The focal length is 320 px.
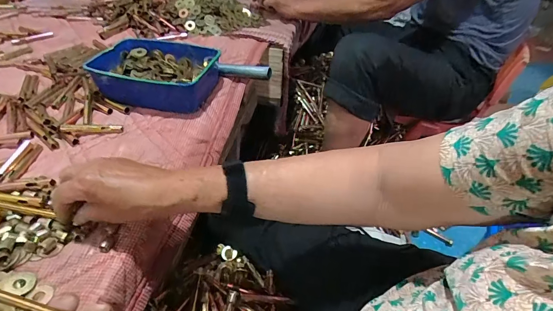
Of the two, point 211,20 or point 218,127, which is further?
point 211,20

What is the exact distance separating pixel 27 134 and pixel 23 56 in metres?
0.31

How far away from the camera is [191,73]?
599 millimetres

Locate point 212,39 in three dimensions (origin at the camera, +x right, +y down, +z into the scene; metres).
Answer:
(-0.156, -0.282, 0.786)

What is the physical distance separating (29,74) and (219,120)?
39.4 centimetres

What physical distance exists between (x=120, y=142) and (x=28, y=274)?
0.685 ft

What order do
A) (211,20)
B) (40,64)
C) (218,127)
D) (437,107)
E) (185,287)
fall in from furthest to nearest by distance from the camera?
(437,107) > (211,20) > (40,64) > (218,127) > (185,287)

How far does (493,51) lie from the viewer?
870mm

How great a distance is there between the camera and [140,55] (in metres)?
0.61

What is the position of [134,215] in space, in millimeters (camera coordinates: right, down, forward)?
(-147, 62, 337)

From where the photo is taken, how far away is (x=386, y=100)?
0.86 m

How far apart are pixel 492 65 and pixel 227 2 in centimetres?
74.4

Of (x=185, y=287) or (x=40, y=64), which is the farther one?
(x=40, y=64)

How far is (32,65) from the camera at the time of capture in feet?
2.13

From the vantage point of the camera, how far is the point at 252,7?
39.79 inches

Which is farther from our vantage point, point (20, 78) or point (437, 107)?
point (437, 107)

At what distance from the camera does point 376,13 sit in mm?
869

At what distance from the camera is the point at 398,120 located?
1016 millimetres

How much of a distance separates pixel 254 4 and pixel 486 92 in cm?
74.3

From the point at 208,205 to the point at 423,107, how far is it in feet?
2.55

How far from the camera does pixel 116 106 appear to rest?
55.5cm

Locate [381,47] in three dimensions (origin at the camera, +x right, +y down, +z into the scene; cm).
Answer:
(23.6, -24.4, 73.1)

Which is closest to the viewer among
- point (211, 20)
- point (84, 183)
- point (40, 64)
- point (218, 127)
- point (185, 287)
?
point (84, 183)
